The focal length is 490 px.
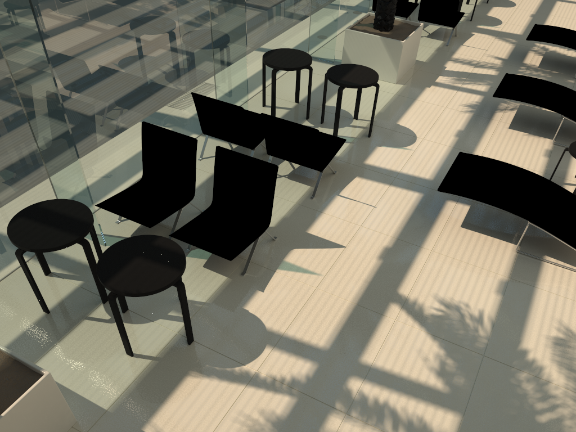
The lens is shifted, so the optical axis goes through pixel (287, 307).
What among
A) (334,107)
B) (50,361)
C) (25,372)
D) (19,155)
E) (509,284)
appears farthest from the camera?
(334,107)

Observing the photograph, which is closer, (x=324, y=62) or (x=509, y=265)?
(x=509, y=265)

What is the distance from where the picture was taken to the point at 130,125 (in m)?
5.46

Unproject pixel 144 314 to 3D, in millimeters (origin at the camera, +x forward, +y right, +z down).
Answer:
(4492, -1311, 68)

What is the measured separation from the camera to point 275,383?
4.04 meters

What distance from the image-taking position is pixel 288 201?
5.75 meters

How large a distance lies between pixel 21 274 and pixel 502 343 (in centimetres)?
459

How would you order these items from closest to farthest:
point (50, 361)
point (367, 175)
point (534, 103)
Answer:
point (50, 361)
point (367, 175)
point (534, 103)

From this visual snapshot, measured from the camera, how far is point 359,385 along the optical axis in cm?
406

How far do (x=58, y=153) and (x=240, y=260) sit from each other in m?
1.93

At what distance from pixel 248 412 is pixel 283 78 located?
622 cm

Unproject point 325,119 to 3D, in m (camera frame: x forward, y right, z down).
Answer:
(7.15, 0.55, -2.74)

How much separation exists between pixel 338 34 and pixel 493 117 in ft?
12.6

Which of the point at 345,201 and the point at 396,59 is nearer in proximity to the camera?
the point at 345,201

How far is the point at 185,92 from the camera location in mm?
6098

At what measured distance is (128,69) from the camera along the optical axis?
202 inches

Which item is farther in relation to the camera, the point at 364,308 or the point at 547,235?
the point at 547,235

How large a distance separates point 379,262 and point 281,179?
1.80 metres

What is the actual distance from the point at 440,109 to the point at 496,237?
3.05m

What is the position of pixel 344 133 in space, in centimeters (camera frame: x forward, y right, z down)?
(689, 79, -244)

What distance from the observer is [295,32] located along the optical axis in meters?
7.98

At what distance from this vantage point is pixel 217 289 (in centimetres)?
474

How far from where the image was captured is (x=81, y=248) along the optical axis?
16.6 ft
